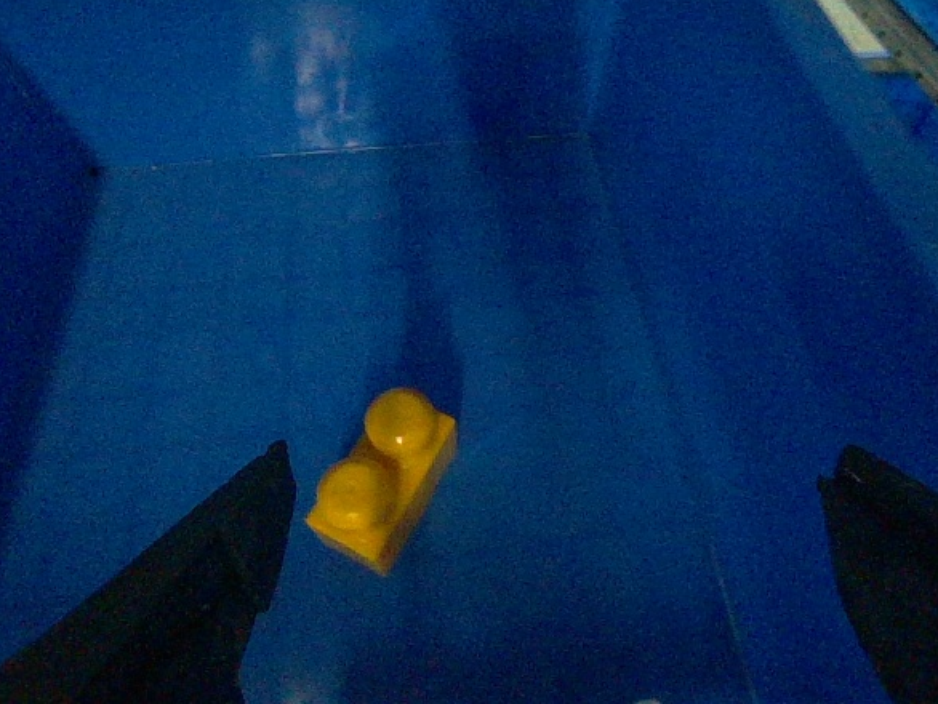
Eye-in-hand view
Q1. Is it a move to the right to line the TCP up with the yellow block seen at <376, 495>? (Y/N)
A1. N.

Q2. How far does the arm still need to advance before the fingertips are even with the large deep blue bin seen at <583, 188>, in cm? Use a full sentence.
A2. Only counting the approach direction, the large deep blue bin seen at <583, 188> is forward of the fingertip plane by 29.6 cm.

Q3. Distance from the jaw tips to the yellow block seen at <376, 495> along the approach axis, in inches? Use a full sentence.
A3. The forward distance from the fingertips along the tool axis to the yellow block seen at <376, 495> is 3.7 in.

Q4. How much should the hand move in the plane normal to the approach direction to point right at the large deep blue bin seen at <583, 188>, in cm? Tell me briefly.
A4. Shift 4.4 cm to the right and 4.9 cm down.

